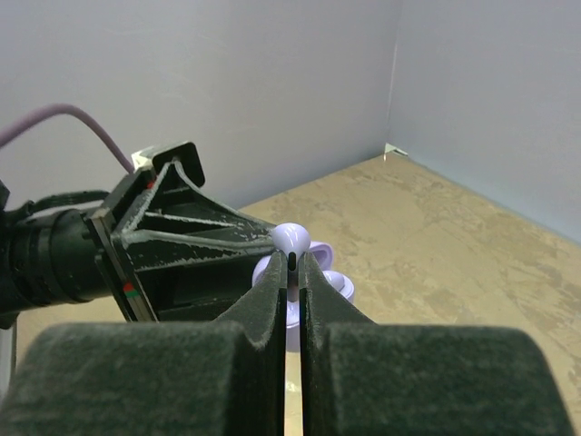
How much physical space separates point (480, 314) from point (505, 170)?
0.962ft

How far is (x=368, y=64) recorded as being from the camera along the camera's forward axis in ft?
2.244

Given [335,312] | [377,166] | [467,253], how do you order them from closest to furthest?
1. [335,312]
2. [467,253]
3. [377,166]

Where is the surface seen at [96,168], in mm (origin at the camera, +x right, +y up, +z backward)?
(-289, 79, -512)

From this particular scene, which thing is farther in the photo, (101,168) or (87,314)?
(101,168)

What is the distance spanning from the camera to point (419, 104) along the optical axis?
2.302 ft

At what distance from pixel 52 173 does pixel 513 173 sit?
2.307 feet

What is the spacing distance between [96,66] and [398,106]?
56.1 cm

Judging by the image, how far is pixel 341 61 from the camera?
0.648 m

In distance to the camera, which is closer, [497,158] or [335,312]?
[335,312]

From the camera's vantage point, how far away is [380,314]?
43.4 cm

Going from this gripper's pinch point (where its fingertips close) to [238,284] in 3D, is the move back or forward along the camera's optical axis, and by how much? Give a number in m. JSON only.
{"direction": "forward", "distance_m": 0.039}

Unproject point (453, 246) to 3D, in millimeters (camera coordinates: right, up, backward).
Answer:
(231, -35, -522)

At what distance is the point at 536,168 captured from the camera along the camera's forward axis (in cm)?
54.8

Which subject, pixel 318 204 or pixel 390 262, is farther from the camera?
pixel 318 204

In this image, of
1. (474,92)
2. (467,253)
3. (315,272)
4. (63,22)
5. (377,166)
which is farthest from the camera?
(377,166)

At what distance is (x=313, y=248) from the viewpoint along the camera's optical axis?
0.179 meters

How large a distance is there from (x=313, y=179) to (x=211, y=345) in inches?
28.55

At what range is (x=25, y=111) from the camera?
43.8cm

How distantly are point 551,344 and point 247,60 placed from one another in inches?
21.80

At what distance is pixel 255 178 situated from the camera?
66.9 cm

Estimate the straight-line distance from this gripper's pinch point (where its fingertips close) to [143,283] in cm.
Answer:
8.5

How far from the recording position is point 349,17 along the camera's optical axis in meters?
0.613

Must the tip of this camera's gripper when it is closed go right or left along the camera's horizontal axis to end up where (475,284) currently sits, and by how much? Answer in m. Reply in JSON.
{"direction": "right", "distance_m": 0.234}

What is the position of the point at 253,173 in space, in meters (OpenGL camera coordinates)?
(-0.079, 0.092, -0.663)

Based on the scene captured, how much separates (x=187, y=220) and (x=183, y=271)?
0.028 meters

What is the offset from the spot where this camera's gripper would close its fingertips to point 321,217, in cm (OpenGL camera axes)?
(4.3, 2.5, -44.7)
